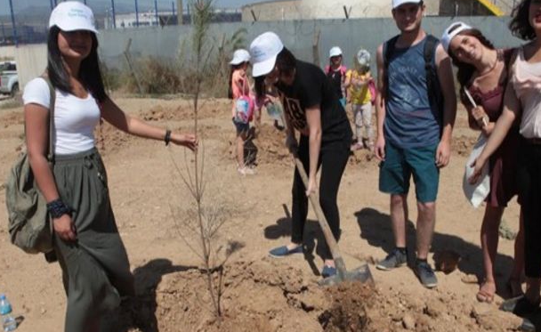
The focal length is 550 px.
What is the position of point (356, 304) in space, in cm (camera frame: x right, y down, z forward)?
(50, 81, 319)

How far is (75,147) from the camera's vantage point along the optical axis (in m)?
2.63

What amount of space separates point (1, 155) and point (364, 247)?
20.9ft

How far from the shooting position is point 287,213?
525cm

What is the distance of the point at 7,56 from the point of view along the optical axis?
45647 millimetres

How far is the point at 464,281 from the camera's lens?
12.1 feet

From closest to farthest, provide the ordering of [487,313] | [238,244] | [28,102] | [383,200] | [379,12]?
[28,102]
[487,313]
[238,244]
[383,200]
[379,12]

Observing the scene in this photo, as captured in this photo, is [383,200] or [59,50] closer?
[59,50]

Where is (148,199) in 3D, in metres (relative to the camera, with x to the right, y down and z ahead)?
(-1.28, 0.35, 5.75)

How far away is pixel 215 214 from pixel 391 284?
1704 mm

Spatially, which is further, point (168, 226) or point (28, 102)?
point (168, 226)

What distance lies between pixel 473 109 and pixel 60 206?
7.45 feet

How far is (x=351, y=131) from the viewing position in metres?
3.83

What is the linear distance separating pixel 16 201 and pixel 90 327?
83 centimetres

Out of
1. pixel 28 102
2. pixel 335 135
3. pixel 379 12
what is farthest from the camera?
pixel 379 12

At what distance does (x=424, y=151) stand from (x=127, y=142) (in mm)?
5899

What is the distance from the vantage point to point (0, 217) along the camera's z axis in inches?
210

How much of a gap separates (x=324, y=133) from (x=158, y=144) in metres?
5.02

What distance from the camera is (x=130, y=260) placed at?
420 cm

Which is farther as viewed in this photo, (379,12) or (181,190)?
(379,12)

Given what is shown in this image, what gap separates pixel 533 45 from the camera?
2.75 meters

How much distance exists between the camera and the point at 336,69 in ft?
27.3

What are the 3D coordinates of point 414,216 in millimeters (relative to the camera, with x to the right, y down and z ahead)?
(1353, 478, 5162)
